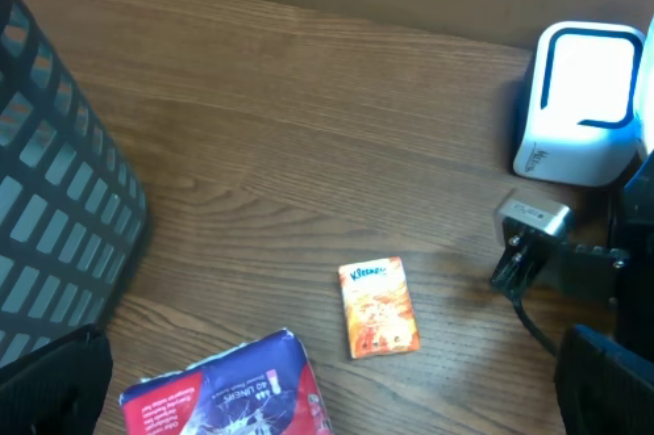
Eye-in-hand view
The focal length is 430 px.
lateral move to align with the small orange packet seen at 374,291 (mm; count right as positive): 40
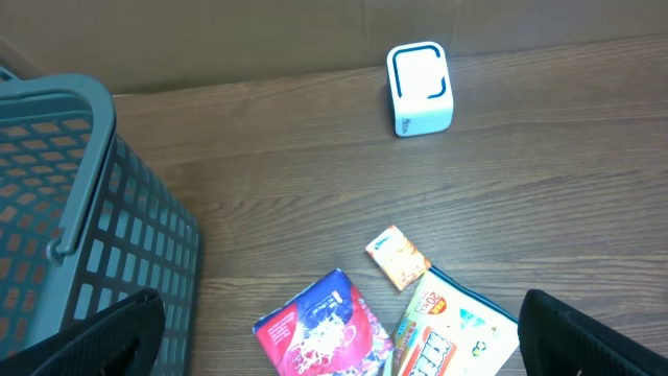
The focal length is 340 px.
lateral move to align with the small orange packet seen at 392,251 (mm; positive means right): 78
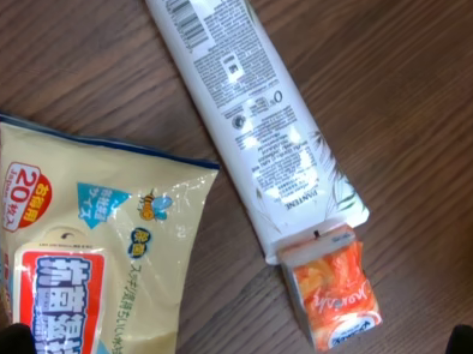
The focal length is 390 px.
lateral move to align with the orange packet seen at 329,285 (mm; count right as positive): 61
